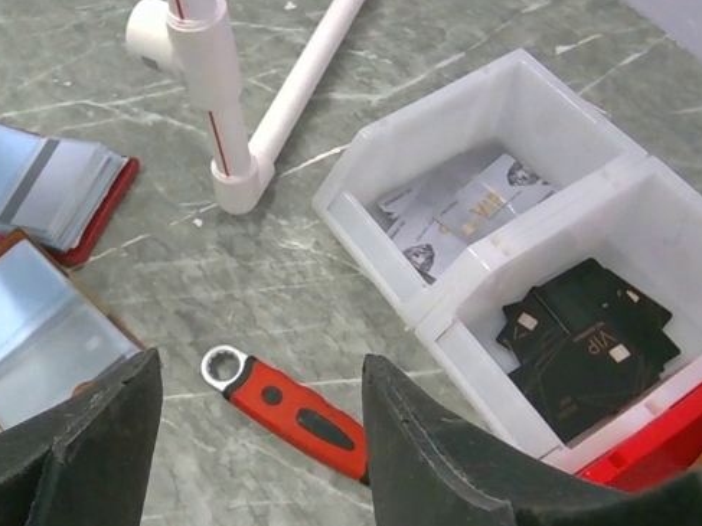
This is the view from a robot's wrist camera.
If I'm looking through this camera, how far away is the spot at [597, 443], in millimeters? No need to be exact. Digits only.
337
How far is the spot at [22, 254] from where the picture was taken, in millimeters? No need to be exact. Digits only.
432
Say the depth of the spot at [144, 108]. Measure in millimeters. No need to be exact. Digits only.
537
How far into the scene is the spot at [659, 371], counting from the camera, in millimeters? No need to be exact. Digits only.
421
